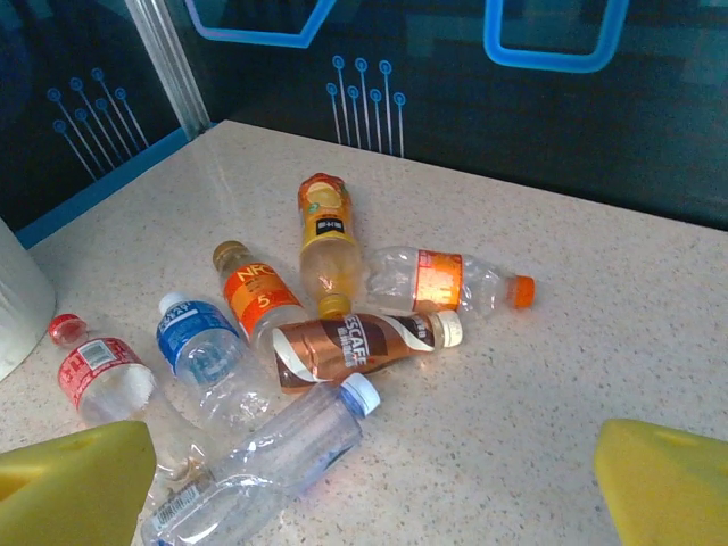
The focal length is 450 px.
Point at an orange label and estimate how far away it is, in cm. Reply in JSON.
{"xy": [438, 283], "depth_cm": 40.0}
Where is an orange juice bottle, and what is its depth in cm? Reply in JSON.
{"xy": [330, 250], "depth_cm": 43.4}
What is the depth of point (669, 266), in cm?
44.4
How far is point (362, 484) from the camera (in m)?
0.33
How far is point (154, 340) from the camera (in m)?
0.46
